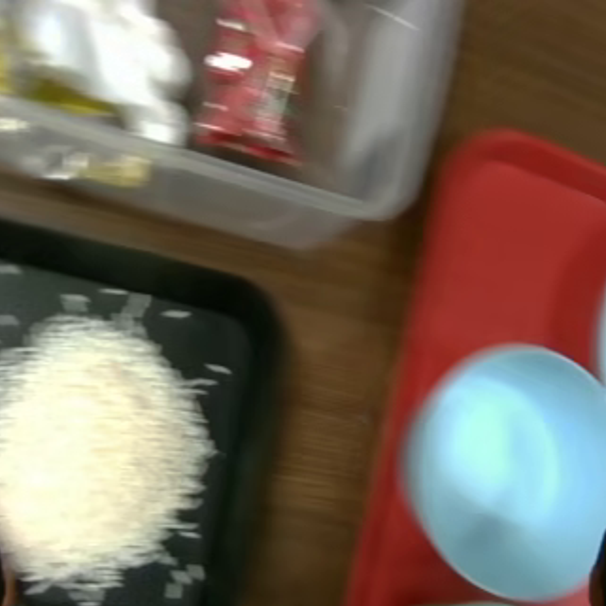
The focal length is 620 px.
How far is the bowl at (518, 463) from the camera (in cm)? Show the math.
Real span ~ 11.9 cm
Opposite edges: (451, 566), (589, 374)
Span in pixels = sqrt((589 - 451)**2 + (566 - 374)**2) = 236 px
Depth = focal length * real span / span in pixels = 620 * 11.9 / 236 = 31.3 cm
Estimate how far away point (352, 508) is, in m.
0.316
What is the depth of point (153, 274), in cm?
28.4
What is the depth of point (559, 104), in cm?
38.5
